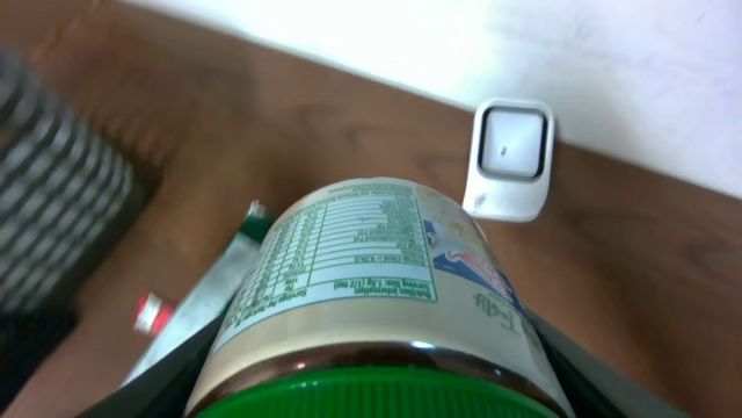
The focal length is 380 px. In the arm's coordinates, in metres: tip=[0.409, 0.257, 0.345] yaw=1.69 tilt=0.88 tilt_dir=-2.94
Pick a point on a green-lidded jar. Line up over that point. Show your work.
Green-lidded jar: at (377, 329)
Spot straight below the gripper: (366, 345)
Offset right in the image ≈ 0.007 m
Offset up in the image ≈ -0.003 m
Image right, in the arm's axes = (cos(yaw), sin(yaw)) = (cos(1.69), sin(1.69)) = (-0.119, 0.993)
Image up, in the arm's axes = (-sin(yaw), cos(yaw)) = (-0.993, -0.119)
Move = offset right * image right + offset up * image up = 0.007 * (-0.119, 0.993) + (-0.003) * (-0.993, -0.119) = (0.002, 0.007) m
New position = tip + move = (0.409, 0.257) + (0.002, 0.007) = (0.411, 0.264) m
Distance to move = sqrt(0.002^2 + 0.007^2) = 0.007 m
Lined up before moving (within 0.02 m)? 0.007 < 0.02, so yes
